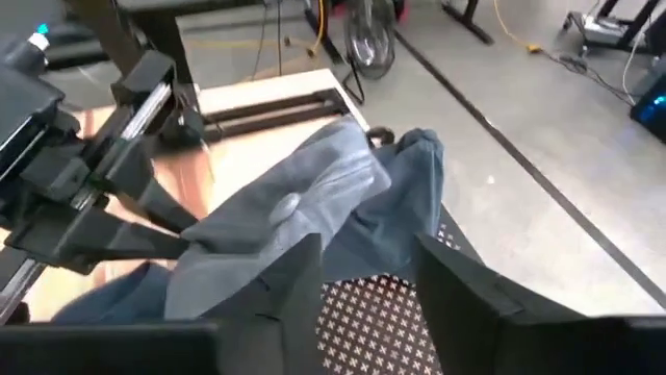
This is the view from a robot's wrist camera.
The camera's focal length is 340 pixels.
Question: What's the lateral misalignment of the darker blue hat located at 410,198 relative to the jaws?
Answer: Right by 6.0 cm.

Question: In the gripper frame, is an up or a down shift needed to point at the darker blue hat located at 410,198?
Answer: Down.

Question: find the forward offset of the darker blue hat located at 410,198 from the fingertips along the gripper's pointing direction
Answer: Roughly 22.1 cm.

